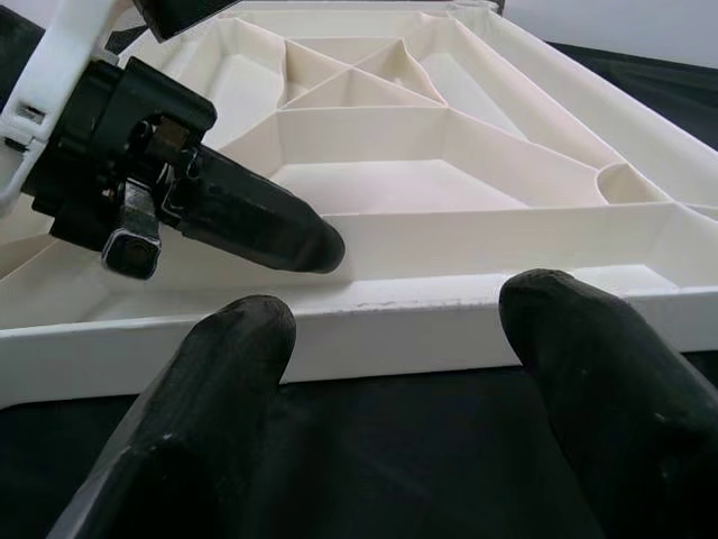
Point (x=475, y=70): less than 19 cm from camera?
No.
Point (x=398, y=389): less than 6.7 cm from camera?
No.
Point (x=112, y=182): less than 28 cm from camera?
Yes.
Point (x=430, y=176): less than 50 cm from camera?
Yes.
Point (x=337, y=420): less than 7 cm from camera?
No.
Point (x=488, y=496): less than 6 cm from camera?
No.
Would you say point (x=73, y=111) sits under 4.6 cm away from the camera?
No.
